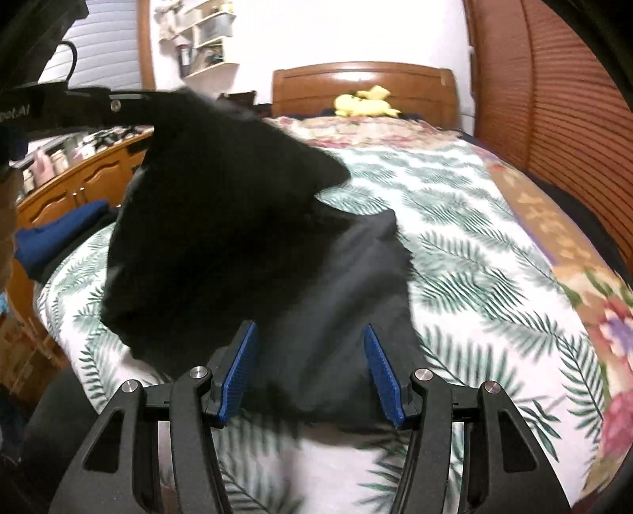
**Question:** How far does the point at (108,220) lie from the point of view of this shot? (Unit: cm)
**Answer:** around 52.3 cm

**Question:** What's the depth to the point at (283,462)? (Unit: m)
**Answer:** around 0.116 m

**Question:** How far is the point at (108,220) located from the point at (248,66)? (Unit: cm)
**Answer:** around 200.0 cm

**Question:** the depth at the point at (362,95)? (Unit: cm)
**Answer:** around 147.8 cm

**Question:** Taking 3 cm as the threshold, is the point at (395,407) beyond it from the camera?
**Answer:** yes

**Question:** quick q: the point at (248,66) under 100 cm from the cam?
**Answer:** no

